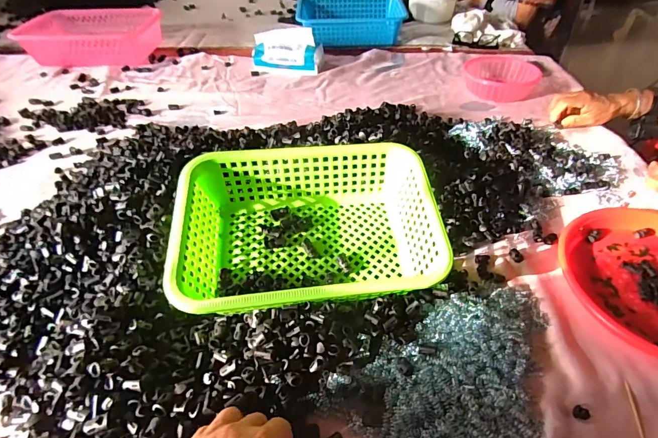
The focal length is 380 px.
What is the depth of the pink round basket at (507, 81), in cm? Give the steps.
Edge pixels: (463, 75), (542, 75)
Actual span ≈ 19.0 cm
Apparent span = 542 − 463 = 79 px
Distance from the camera = focal length × actual span / apparent span = 380 × 19.0 / 79 = 91.4 cm
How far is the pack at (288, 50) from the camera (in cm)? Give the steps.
Edge pixels: (253, 48), (323, 53)
Actual span ≈ 17.3 cm
Apparent span = √((323 − 253)² + (53 − 48)²) = 70 px
Distance from the camera = focal length × actual span / apparent span = 380 × 17.3 / 70 = 93.9 cm
